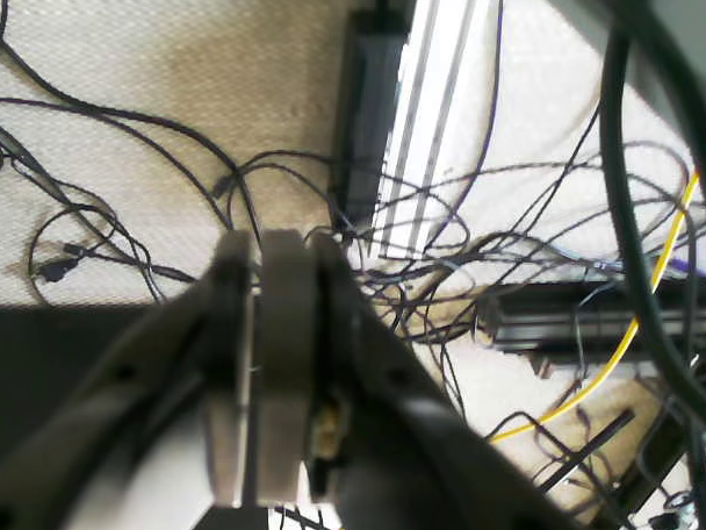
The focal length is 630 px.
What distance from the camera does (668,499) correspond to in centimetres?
105.8

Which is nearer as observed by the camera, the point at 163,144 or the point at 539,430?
the point at 163,144

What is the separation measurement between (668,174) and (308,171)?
40.4 cm

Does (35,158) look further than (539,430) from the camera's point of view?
No

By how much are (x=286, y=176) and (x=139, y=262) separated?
0.205 meters

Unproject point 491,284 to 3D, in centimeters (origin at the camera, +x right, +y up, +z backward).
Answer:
(16.7, -2.6, -81.5)

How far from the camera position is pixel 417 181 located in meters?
0.692

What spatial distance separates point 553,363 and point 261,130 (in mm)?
493

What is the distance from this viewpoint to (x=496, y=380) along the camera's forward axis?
915mm

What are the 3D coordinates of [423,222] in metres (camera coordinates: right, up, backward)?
(0.075, 0.046, -0.735)

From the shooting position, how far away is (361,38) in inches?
22.93

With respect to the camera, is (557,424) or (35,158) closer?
(35,158)

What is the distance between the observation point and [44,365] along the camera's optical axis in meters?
0.654

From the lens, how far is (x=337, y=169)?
66.8cm

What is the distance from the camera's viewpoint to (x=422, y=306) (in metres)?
0.811

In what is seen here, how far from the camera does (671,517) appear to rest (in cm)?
107.7

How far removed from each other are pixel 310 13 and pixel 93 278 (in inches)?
15.32

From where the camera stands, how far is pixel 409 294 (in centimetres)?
79.7

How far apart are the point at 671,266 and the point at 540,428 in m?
0.297

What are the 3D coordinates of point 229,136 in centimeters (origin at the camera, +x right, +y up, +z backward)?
(-12.8, 13.0, -64.5)

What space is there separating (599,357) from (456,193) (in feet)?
1.073
